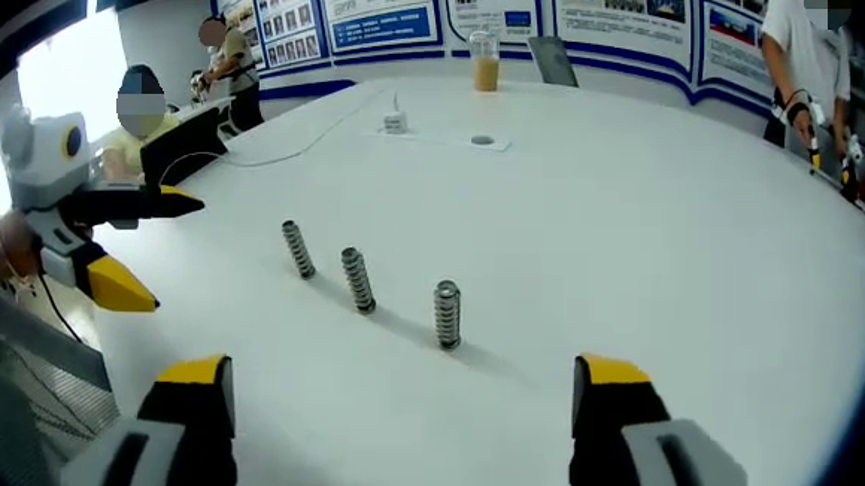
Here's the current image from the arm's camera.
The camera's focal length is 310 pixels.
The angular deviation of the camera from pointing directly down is 51 degrees.
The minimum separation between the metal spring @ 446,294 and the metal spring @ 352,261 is 6.1 centimetres.
